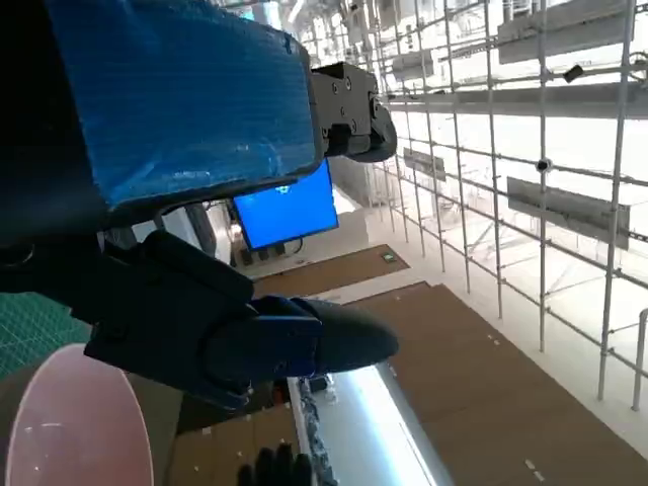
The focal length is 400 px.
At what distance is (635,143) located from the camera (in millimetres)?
2070

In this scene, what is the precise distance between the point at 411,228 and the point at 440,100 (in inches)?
62.80

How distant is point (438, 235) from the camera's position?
4.20 metres

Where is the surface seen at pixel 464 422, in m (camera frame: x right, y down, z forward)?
(0.809, 1.014, 2.256)

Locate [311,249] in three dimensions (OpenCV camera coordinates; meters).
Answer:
(-0.136, 0.048, 4.743)

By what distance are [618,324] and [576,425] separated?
2.511 feet

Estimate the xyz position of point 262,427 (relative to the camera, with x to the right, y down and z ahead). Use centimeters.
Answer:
(-35.2, 107.0, 232.1)

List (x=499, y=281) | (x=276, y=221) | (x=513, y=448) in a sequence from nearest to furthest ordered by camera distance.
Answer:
1. (x=276, y=221)
2. (x=513, y=448)
3. (x=499, y=281)

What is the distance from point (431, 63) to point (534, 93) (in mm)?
1303

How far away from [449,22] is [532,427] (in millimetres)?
3037

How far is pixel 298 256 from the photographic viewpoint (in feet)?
15.52

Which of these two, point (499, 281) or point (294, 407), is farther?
point (499, 281)

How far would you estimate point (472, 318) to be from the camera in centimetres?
309.2

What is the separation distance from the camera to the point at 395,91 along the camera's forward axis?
4.28m

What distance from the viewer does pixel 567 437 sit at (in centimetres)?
207.9

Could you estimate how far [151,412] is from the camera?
7.358ft

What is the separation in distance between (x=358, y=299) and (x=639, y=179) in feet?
7.56

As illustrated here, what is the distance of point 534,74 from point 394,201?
2525 mm

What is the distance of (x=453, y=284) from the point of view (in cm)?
379.1

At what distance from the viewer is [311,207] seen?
1.41 meters

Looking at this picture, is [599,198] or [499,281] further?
[499,281]

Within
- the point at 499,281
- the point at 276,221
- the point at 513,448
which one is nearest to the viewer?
the point at 276,221
